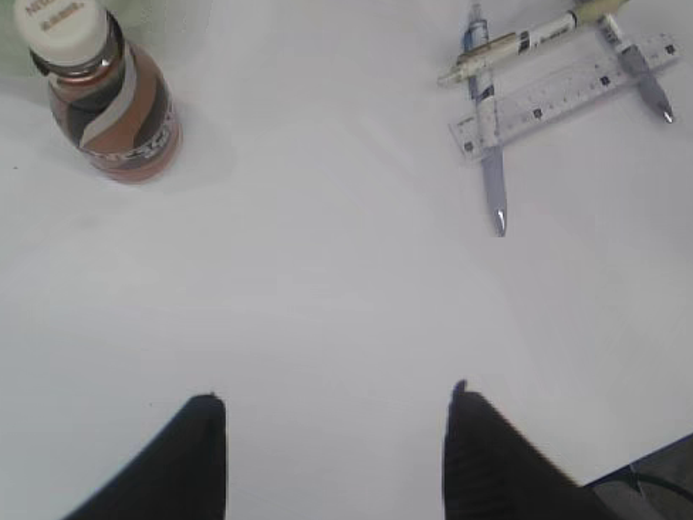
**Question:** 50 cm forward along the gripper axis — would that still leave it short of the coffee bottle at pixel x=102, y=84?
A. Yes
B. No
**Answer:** B. No

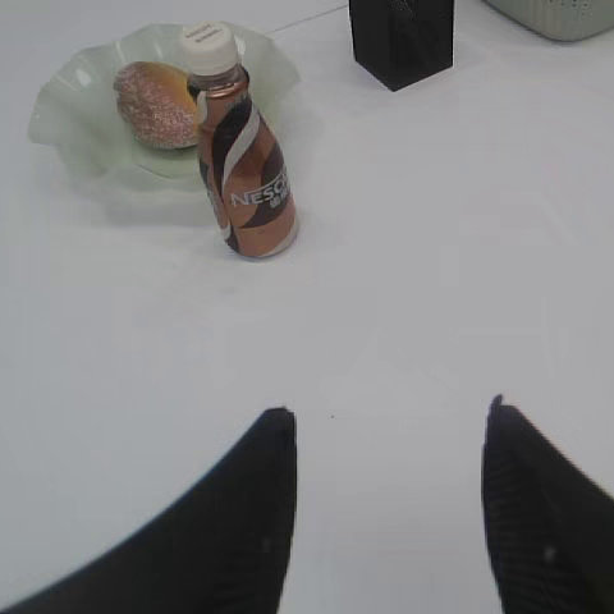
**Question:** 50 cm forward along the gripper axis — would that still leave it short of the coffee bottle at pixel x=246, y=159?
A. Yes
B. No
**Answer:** B. No

